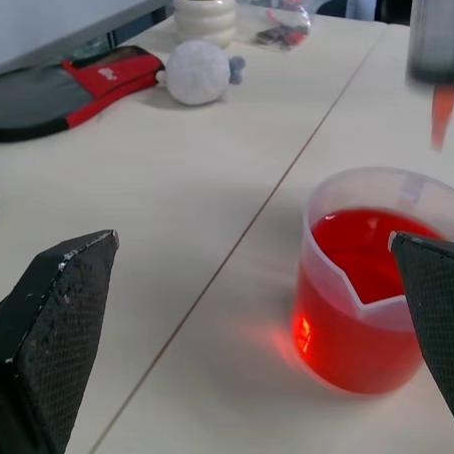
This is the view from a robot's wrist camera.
Q1. I'm about to grab the grey plush ball. How wide is it? No need to be exact.
A1. 75 millimetres.

Q2. Which is further off, the grey plush ball or the potted plant?
A2. The potted plant.

